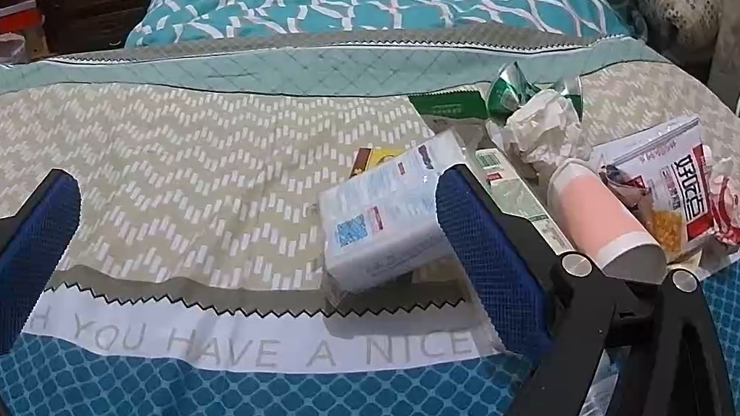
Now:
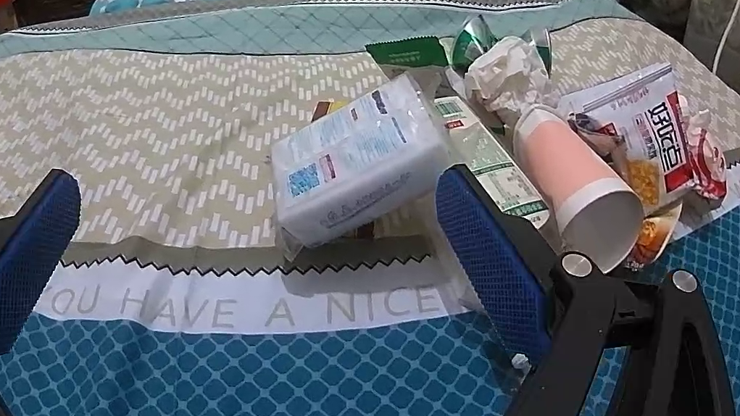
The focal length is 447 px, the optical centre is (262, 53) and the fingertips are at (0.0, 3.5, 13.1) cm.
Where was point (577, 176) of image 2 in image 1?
[607, 229]
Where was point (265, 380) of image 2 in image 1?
out of view
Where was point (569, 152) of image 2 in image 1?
[600, 206]
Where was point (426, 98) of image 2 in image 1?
[469, 154]
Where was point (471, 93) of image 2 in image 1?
[509, 146]
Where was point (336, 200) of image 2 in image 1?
[383, 251]
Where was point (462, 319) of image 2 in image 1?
[493, 360]
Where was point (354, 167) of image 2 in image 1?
[401, 219]
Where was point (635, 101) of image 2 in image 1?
[662, 154]
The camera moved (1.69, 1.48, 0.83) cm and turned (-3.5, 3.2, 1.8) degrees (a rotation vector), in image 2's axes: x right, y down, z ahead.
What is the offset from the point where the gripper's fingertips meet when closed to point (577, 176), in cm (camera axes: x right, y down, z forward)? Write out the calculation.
Match in image 1: (607, 229)
Lens distortion: too large to triangulate
Depth ≈ 16.6 cm
Right of the camera ≈ 14.8 cm
Down from the camera ≈ 5.8 cm
From the fingertips = (right, down, depth) - fingertips = (14.8, 5.8, 16.6) - (0.0, 3.5, 13.1) = (14.8, 2.3, 3.5) cm
Between the fingers? no
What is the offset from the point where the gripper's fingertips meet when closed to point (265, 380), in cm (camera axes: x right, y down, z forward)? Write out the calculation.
Match in image 1: out of view, so can't triangulate
Depth ≈ 17.7 cm
Right of the camera ≈ 0.1 cm
Down from the camera ≈ 16.2 cm
From the fingertips = (right, down, depth) - fingertips = (0.1, 16.2, 17.7) - (0.0, 3.5, 13.1) = (0.1, 12.7, 4.6) cm
Between the fingers? no
